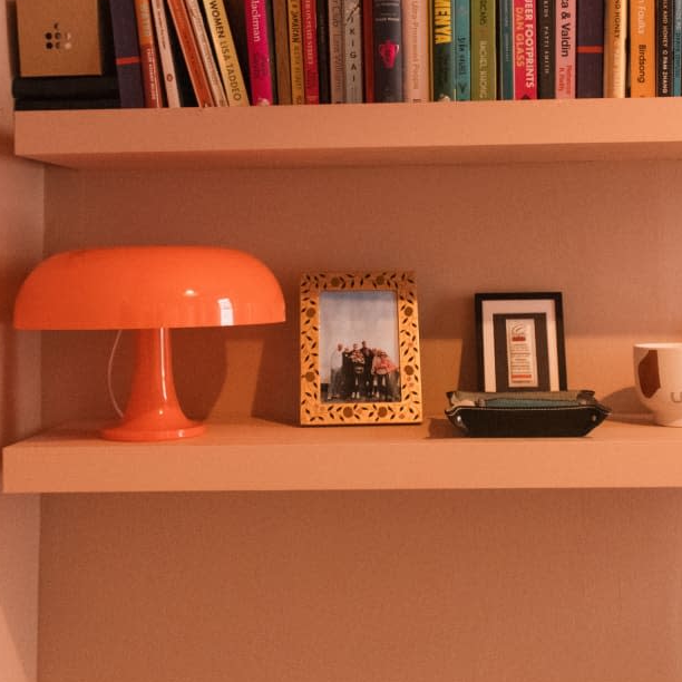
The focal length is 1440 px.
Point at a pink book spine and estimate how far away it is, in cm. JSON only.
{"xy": [257, 22], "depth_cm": 172.7}
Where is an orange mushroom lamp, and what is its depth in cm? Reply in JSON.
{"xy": [147, 312], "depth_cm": 159.8}
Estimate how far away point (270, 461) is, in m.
1.64
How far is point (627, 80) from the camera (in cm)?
171.2
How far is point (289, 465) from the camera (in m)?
1.64
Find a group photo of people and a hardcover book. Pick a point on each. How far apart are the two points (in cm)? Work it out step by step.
Group photo of people: pixel (359, 348), depth ≈ 180.0 cm
Hardcover book: pixel (387, 7), depth ≈ 168.9 cm
Difference in the image plane ≈ 41.1 cm
Depth difference = 180.0 - 168.9 = 11.1 cm
Total distance = √(difference in the image plane² + depth difference²) = √(41.1² + 11.1²) = 42.6 cm
